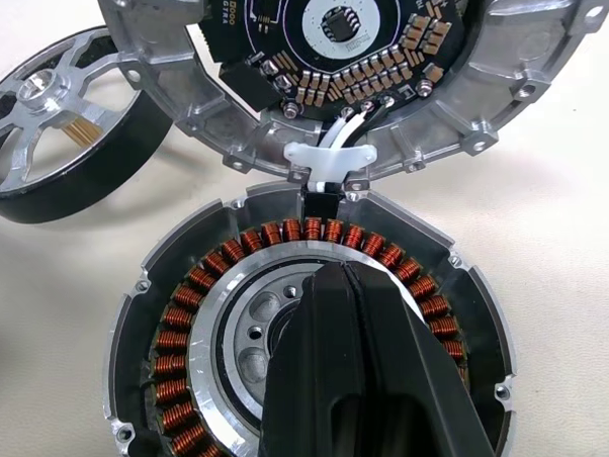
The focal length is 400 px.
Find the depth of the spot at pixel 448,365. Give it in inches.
Estimated at 2.4 inches.

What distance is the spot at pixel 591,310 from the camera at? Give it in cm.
Roughly 12.8 centimeters from the viewpoint.

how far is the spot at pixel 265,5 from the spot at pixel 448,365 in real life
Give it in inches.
I'd say 2.9 inches.

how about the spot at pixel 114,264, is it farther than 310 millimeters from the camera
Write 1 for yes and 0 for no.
0

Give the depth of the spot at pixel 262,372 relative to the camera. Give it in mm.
About 96 millimeters.

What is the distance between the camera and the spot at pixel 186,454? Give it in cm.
Close to 8.6 centimeters.

